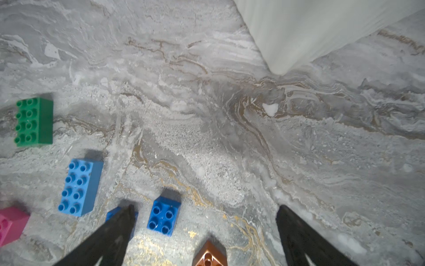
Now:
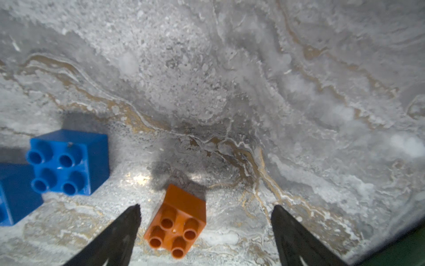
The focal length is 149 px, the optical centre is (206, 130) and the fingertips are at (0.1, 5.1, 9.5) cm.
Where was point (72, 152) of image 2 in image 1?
[171, 211]
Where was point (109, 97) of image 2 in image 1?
[188, 184]
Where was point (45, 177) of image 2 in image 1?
[155, 221]
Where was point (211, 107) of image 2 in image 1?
[236, 198]
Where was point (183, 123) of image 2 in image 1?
[221, 204]
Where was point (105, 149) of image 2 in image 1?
[179, 211]
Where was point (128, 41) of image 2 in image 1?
[203, 162]
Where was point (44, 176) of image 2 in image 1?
[154, 221]
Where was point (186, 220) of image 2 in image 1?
[217, 264]
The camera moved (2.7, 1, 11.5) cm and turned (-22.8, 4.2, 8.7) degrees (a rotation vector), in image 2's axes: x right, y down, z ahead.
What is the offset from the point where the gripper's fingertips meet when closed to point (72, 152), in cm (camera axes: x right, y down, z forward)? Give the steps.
In image 1: (171, 211)
Lens distortion: small
Corrected for the turn = (171, 211) rotated by (22.8, -4.2, -8.7) degrees = (171, 150)
Parallax in x = 171 − 72 = 99 px
Pixels from centre = 171 − 206 = -35 px
Depth = (focal length × move right − pixels from centre × move ahead) ÷ parallax = (149 × 2.7 − (-35) × 11.5) ÷ 99 = (402.3 − (-402.5)) ÷ 99 = 804.8 ÷ 99 = 8.1 cm
Right of the camera = (x − centre x) × depth ÷ focal length = (72 − 206) × 8.1 ÷ 149 = -7.3 cm
Down from the camera = (y − centre y) × depth ÷ focal length = (152 − 130) × 8.1 ÷ 149 = 1.2 cm
Offset = (right, down, depth) − fingertips = (-7.3, 1.2, 8.1) − (0.1, 5.1, 9.5) = (-7.4, -3.9, -1.4) cm
If I closed now, would that point be between the fingertips? no
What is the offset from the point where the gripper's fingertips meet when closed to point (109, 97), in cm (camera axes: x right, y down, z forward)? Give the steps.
In image 1: (188, 184)
Lens distortion: small
Corrected for the turn = (188, 184) rotated by (22.8, -4.2, -8.7) degrees = (182, 126)
Parallax in x = 182 − 109 = 73 px
Pixels from centre = 182 − 206 = -24 px
Depth = (focal length × move right − pixels from centre × move ahead) ÷ parallax = (149 × 2.7 − (-24) × 11.5) ÷ 73 = (402.3 − (-276)) ÷ 73 = 678.3 ÷ 73 = 9.3 cm
Right of the camera ≈ -6.0 cm
Down from the camera ≈ -1.9 cm
Offset = (right, down, depth) − fingertips = (-6.0, -1.9, 9.3) − (0.1, 5.1, 9.5) = (-6.1, -7.0, -0.2) cm
If I closed now, would that point be between the fingertips? no
